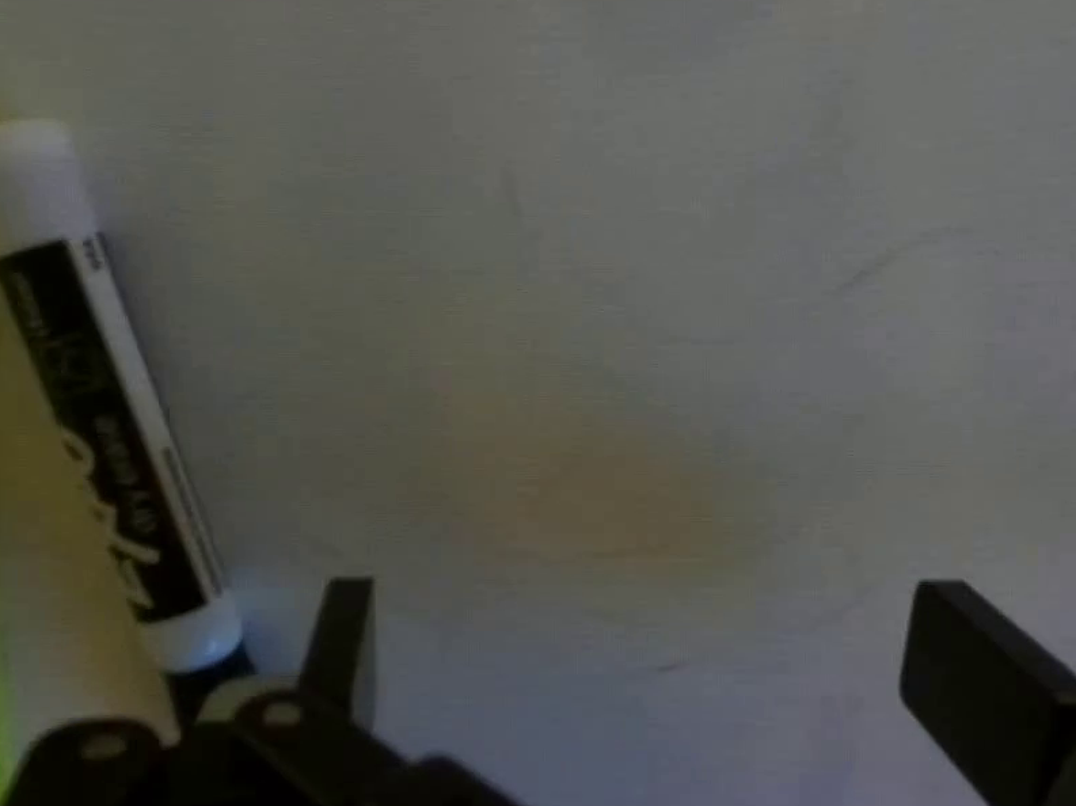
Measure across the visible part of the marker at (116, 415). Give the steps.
Physical size ≈ 1.6 cm
Edges: (62, 435), (159, 400)
Apparent size = √((159 - 62)² + (435 - 400)²) = 103 px
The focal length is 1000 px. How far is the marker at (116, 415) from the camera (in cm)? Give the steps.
Depth = focal length · physical size / apparent size = 1000 · 1.6 / 103 = 15.5 cm
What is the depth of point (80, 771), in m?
0.102
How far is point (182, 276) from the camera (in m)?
0.169
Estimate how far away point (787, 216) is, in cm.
16.1
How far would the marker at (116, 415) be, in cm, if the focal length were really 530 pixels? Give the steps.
Depth = focal length · physical size / apparent size = 530 · 1.6 / 103 = 8.2 cm
